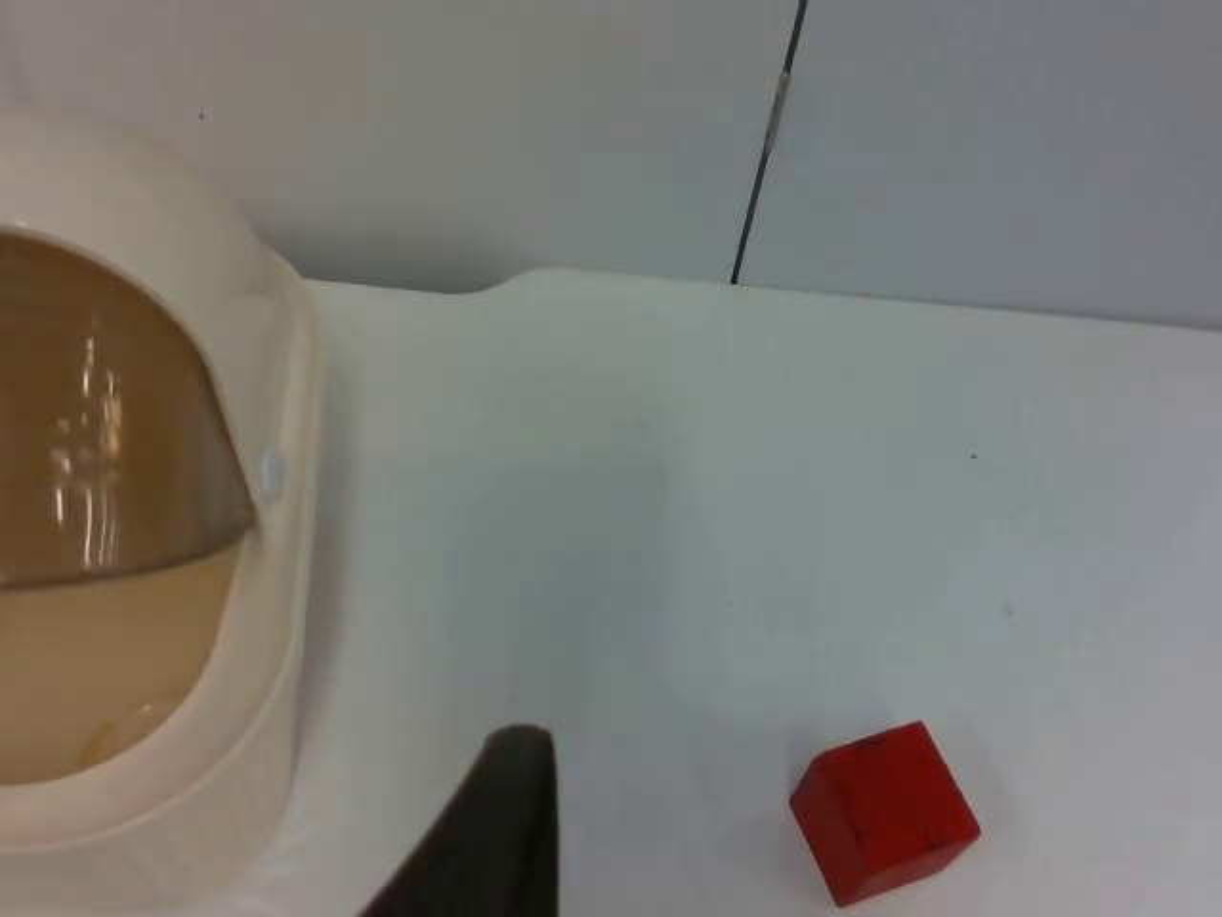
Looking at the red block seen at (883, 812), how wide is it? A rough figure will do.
7 centimetres.
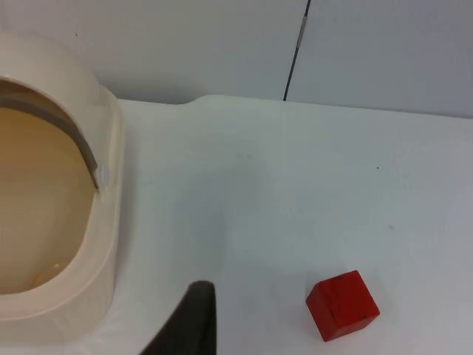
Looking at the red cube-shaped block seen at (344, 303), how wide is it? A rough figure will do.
7 centimetres.
